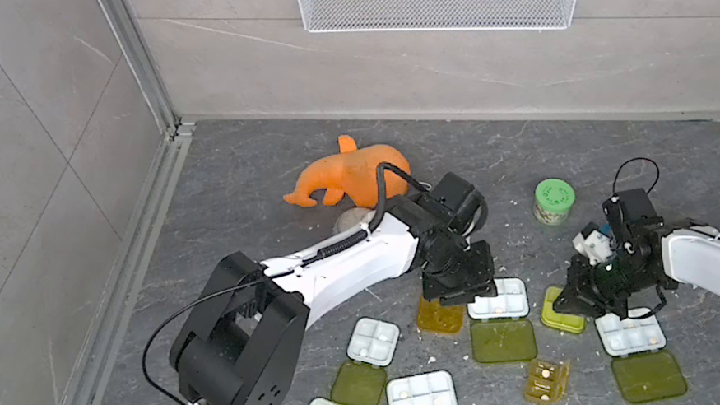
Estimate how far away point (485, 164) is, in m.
1.16
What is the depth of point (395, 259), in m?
0.63
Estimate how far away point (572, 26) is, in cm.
95.6
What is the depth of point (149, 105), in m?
1.21
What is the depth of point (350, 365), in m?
0.89
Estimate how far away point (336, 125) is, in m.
1.23
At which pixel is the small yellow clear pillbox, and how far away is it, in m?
(547, 378), 0.884 m
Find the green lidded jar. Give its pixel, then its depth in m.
(553, 199), 1.043 m
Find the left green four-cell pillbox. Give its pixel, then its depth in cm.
(370, 346), 91.1 cm
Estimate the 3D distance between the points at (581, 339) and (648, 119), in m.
0.53
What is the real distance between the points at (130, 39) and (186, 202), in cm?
31.1
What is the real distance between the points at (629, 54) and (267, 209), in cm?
73.8
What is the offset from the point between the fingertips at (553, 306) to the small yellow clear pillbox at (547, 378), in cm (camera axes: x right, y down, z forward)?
-2.0, 9.3, -5.4
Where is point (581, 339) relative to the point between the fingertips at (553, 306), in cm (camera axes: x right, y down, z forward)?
4.2, 5.0, -0.5
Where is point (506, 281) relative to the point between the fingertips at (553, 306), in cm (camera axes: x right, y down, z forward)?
-6.8, -3.2, 4.3
